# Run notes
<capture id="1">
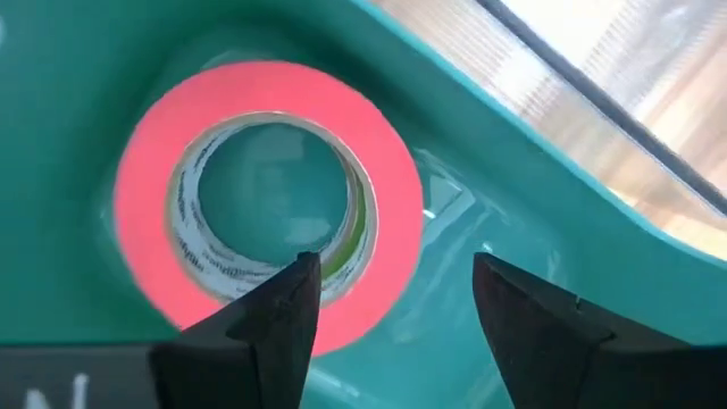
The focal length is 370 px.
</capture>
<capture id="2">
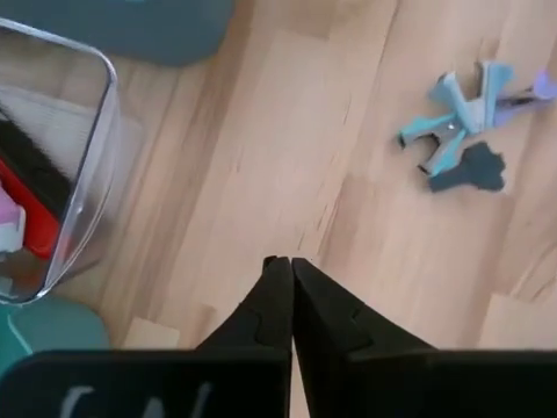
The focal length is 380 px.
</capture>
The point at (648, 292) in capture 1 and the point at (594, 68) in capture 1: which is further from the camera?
the point at (594, 68) in capture 1
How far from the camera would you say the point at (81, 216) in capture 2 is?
0.218 m
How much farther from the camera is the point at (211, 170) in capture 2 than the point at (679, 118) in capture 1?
0.111 m
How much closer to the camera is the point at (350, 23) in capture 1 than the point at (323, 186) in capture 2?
0.187 m
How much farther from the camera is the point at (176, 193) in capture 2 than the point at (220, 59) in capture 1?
0.141 m
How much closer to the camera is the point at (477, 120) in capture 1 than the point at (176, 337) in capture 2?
0.167 m
